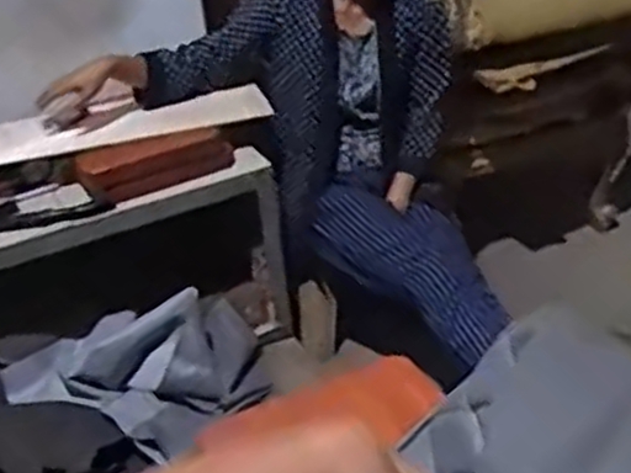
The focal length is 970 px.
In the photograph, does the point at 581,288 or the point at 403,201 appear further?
the point at 581,288

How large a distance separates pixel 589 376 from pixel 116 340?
1413 mm

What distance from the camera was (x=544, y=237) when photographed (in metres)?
2.515

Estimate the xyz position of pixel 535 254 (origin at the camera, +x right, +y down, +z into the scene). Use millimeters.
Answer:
(557, 45, 2501)

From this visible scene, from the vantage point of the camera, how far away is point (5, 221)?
163.1 cm

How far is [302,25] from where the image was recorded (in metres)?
1.916

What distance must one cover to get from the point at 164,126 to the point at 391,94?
0.504 metres

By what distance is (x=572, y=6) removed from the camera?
6.452 ft

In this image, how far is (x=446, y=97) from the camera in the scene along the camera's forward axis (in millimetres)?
2020

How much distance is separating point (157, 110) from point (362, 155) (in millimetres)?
419

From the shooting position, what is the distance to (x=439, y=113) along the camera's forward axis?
2060 millimetres

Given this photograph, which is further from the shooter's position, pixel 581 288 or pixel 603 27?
pixel 581 288

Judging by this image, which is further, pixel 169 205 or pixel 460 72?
pixel 460 72

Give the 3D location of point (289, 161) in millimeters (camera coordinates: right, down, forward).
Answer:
(-52, -146, 1907)

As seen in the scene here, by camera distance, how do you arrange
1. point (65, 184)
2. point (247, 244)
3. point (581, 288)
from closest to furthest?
point (65, 184), point (247, 244), point (581, 288)

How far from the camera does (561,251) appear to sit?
2.498m

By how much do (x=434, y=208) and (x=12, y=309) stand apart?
2.825 ft

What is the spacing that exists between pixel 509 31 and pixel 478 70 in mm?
108

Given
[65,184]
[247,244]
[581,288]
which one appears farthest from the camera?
[581,288]

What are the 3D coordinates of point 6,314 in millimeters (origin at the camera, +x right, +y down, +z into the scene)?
(-547, 139, 1703)

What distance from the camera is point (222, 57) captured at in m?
1.888

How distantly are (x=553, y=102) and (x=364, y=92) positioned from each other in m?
0.557

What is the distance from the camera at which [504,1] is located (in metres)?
1.910
